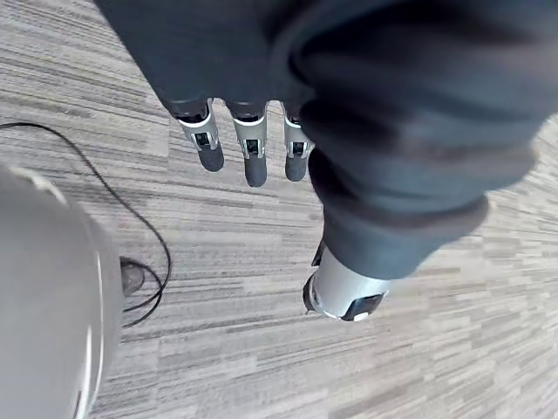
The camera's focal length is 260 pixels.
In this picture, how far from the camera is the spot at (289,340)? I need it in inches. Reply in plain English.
28.0 in.
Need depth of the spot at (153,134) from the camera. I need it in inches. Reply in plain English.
The camera is 22.5 in from the spot at (153,134).
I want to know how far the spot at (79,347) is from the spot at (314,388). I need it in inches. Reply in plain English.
Around 28.5 in, point to point.
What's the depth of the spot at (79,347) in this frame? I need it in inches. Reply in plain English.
6.5 in from the camera.
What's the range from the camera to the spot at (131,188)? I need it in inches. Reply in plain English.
Roughly 21.5 in.
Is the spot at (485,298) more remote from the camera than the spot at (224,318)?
Yes.
